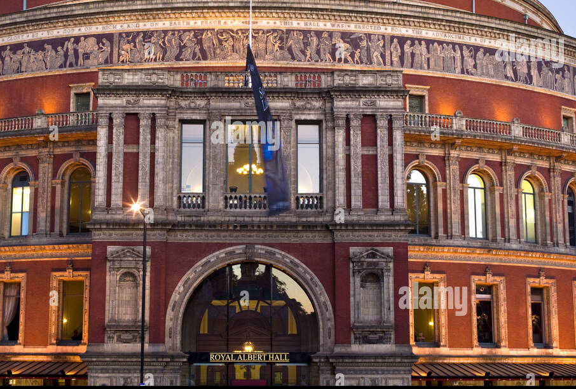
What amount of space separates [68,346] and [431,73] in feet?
74.4

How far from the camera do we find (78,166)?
146 feet

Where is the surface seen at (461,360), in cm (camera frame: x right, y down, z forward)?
(828, 792, 4316)

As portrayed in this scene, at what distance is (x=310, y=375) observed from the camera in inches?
1399

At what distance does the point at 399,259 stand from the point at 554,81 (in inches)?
775

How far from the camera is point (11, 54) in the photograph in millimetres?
46827

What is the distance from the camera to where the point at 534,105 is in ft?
160

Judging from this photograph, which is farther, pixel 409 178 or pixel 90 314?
pixel 409 178

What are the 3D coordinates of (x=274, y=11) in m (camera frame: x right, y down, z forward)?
(-0.65, -9.19, 44.41)

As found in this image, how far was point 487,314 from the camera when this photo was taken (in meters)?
45.1

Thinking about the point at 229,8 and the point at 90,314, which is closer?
the point at 90,314

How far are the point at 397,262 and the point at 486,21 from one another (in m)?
18.1

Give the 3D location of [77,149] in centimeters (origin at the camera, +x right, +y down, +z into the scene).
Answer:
(-1056, -225, 4418)

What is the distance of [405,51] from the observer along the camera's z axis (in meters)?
45.7

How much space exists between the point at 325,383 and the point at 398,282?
4.86 m

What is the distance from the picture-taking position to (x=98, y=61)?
44966 mm

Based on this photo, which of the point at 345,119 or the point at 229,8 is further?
the point at 229,8

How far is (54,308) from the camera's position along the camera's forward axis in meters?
42.8

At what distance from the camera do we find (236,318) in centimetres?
3614

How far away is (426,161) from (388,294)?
11542mm

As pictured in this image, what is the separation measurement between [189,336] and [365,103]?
39.3 ft
